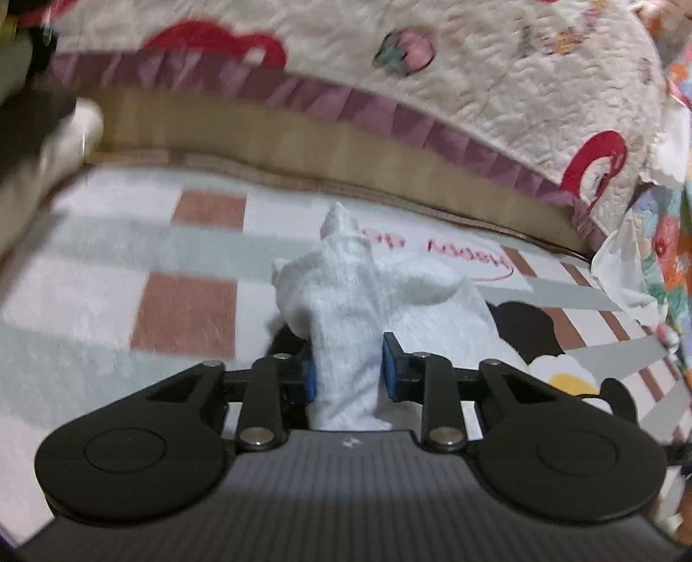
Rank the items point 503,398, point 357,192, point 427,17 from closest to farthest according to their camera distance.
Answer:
point 503,398
point 427,17
point 357,192

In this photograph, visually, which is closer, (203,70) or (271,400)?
(271,400)

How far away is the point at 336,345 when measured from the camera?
0.130m

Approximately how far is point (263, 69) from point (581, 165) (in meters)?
0.492

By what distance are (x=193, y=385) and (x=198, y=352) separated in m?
0.106

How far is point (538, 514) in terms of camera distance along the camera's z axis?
3.5 centimetres

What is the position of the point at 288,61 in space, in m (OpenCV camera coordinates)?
(-0.062, -0.222, 0.277)

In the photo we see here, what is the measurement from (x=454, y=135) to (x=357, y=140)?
4.98 inches

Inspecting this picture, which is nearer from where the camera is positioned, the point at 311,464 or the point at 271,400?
the point at 311,464

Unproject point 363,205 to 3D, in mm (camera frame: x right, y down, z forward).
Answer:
(20, -86, 398)

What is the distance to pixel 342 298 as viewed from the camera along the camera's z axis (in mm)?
138

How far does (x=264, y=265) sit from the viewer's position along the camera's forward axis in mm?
260

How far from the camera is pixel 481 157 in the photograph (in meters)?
0.393

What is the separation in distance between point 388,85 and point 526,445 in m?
0.355

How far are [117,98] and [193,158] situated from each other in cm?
13.0

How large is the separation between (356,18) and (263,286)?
28.6 centimetres

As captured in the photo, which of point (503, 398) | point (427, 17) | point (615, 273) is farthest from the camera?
point (615, 273)

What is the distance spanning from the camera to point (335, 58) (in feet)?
0.926

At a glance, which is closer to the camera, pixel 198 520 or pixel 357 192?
pixel 198 520

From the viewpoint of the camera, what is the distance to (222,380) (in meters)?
0.089

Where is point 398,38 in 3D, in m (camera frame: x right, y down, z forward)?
(0.055, -0.254, 0.274)

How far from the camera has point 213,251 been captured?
25.3cm

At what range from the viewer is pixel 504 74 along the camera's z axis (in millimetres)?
308
